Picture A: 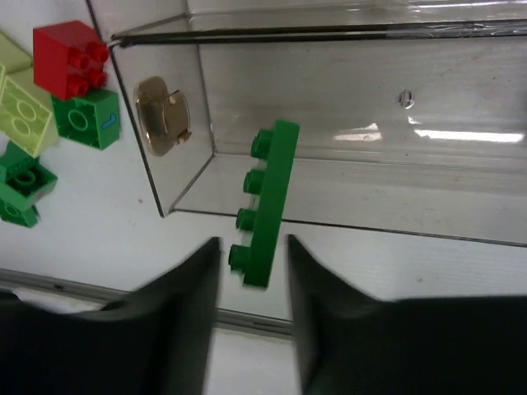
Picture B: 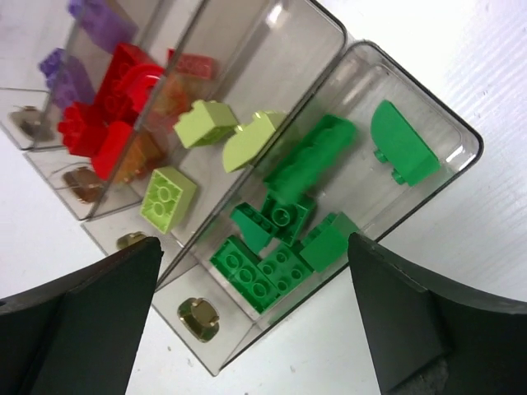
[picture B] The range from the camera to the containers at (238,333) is 27 cm.
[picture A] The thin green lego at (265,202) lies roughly 4 cm from the fingertips.
